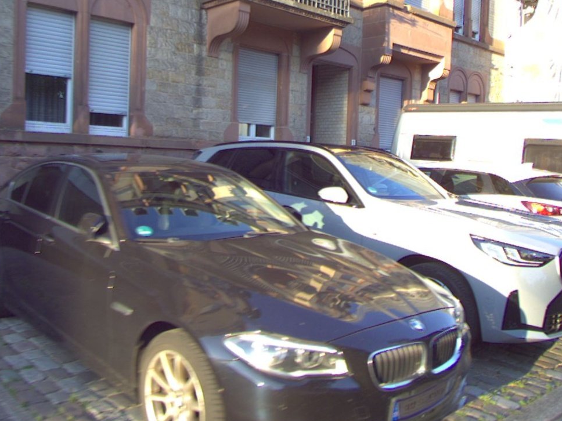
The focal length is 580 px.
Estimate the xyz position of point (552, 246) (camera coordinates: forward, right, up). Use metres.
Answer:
(4.53, 2.03, -0.25)

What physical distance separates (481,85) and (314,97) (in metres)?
6.15

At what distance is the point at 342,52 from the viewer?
12889 millimetres

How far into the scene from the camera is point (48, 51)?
836cm

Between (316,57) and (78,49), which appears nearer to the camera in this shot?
(78,49)

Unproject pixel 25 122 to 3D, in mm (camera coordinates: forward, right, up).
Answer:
(8257, -3814, 1259)

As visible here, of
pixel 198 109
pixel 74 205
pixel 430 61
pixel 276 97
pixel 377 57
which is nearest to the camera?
pixel 74 205

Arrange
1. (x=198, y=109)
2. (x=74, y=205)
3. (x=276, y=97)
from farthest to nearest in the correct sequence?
(x=276, y=97) → (x=198, y=109) → (x=74, y=205)

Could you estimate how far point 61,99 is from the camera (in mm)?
9197

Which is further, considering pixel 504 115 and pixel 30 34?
pixel 504 115

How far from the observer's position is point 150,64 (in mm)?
9399

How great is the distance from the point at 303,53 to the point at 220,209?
7.55 m

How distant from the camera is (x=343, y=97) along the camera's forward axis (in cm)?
1354

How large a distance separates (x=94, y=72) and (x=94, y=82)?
0.47 ft

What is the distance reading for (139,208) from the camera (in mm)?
5645

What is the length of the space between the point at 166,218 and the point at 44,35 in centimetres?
514

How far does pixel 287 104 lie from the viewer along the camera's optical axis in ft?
38.7

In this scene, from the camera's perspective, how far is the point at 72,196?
405 cm

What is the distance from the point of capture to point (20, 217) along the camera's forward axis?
4.41 m

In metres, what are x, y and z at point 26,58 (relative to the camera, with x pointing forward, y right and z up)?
(8.13, -3.76, 2.15)

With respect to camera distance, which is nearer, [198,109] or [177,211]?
[177,211]

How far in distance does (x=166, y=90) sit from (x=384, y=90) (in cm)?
661

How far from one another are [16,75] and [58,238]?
5.03 m
